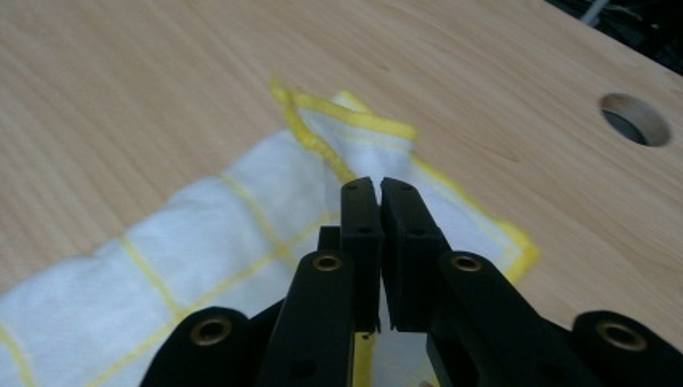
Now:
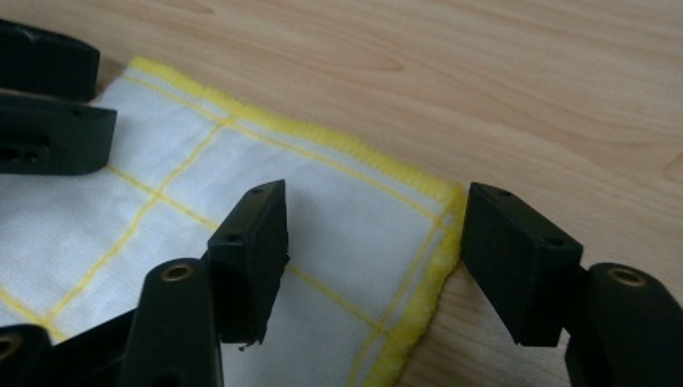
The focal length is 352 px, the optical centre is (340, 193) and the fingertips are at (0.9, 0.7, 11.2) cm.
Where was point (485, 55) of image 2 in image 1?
[575, 171]
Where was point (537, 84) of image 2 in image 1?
[606, 203]
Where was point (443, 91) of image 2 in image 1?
[543, 186]
